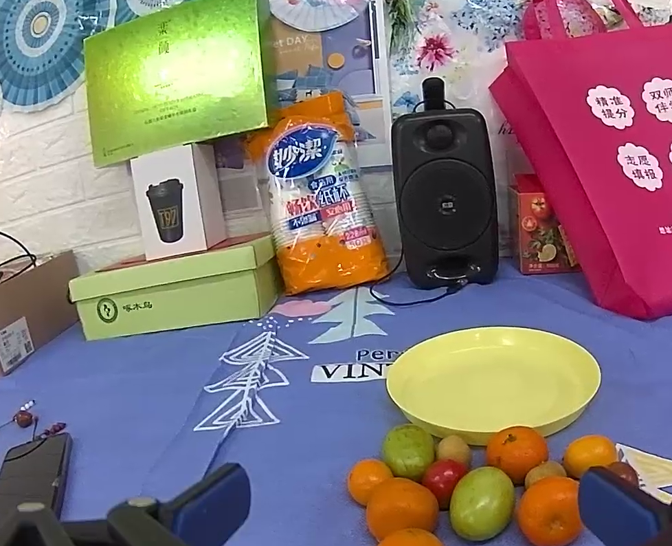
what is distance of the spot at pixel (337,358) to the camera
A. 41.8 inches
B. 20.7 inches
B
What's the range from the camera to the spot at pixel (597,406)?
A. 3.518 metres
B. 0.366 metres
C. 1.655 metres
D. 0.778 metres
B
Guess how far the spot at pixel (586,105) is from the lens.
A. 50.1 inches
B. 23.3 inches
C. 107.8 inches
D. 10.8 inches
B
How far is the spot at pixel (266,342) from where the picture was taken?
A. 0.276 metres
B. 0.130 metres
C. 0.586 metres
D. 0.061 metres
C
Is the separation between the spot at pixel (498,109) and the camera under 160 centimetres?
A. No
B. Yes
B
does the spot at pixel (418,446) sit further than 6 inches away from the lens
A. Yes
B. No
A
